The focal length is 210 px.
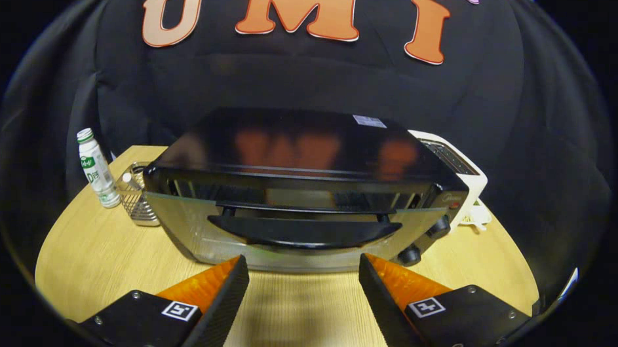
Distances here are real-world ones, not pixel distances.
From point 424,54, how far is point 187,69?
71.7 centimetres

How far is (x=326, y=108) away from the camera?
23.00 inches

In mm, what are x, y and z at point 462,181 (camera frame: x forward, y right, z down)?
(185, 162, 10)

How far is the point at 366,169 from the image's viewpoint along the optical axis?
178mm

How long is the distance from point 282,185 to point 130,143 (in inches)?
35.31

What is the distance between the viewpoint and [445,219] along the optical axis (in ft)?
0.63

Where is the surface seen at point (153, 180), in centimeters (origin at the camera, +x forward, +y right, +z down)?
(14.8, -13.2, 0.7)

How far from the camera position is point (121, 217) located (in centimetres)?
27.2

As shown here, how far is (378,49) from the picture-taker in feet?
1.57

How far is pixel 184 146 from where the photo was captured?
177mm

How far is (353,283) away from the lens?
255 mm

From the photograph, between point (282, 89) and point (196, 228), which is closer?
point (196, 228)

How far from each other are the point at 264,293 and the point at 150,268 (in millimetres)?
170

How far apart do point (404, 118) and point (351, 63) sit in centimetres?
25.1

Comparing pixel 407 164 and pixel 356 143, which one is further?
pixel 356 143

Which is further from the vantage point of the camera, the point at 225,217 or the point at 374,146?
the point at 374,146

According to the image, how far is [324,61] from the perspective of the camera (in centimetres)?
50.1
